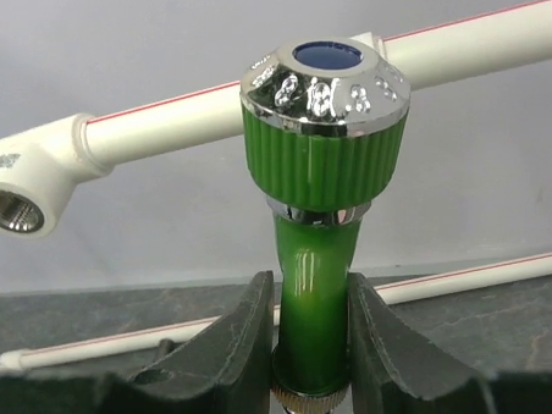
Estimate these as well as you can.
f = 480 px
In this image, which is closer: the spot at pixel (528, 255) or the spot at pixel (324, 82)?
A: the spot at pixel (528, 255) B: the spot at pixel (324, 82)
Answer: B: the spot at pixel (324, 82)
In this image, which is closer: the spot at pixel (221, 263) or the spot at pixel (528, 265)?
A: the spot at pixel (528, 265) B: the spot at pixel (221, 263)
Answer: A: the spot at pixel (528, 265)
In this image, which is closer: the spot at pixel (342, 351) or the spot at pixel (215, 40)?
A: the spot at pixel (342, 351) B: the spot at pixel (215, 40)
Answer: A: the spot at pixel (342, 351)
